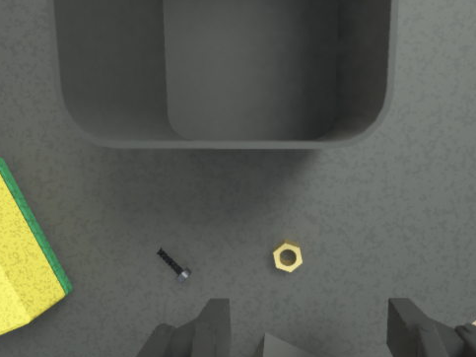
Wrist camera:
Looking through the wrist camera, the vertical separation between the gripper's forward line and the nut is 0.2 cm up.
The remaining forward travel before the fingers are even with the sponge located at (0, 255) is 2.7 cm.
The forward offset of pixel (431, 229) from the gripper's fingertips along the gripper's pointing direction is 5.9 cm.
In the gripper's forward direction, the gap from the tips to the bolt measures 5.2 cm.
